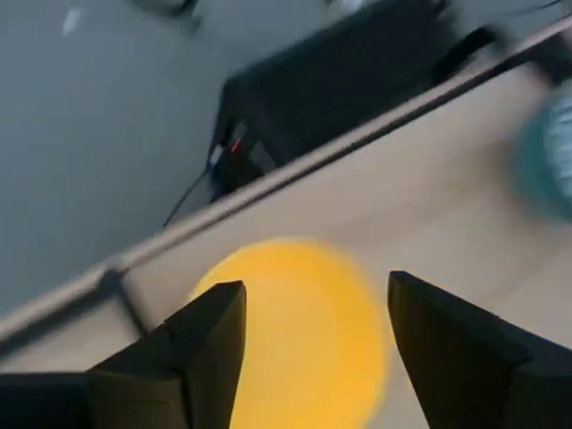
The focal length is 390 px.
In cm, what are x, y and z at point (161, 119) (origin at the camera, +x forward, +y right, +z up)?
(120.2, -39.1, 29.7)

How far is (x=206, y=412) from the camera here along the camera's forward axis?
0.226 feet

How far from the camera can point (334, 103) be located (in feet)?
2.630

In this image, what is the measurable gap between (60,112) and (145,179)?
1.048 feet

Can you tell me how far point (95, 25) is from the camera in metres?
1.217

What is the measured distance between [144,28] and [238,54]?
1.037ft

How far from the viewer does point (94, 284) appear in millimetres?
347

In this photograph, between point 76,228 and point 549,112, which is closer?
point 549,112

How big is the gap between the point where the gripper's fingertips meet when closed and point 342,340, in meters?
0.151

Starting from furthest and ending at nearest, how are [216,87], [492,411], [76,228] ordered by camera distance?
[216,87] → [76,228] → [492,411]

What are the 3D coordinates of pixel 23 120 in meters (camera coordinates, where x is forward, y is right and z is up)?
(1.096, -0.763, 0.272)

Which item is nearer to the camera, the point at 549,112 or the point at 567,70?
the point at 549,112

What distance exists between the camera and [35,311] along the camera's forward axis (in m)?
0.332

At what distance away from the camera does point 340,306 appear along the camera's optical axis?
24.8cm

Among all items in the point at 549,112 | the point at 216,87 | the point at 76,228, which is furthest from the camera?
the point at 216,87

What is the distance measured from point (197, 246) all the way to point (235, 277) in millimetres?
46

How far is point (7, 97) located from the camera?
43.29 inches

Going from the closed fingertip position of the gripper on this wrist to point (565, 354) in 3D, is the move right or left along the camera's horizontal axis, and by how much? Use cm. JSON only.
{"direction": "right", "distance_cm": 3.6}

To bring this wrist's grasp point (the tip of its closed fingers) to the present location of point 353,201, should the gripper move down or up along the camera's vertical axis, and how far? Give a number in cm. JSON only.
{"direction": "up", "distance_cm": 3.0}

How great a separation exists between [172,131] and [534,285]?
109.3cm

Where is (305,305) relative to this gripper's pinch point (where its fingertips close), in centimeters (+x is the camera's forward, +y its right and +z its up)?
(13.4, 0.4, -3.7)

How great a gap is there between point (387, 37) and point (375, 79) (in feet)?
0.356

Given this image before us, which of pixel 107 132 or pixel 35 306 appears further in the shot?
pixel 107 132

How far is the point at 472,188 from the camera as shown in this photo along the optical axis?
1.054ft

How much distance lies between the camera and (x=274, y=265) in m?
0.243

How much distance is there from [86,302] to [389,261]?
0.272 metres

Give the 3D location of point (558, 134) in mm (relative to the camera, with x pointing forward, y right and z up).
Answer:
(288, 202, 60)
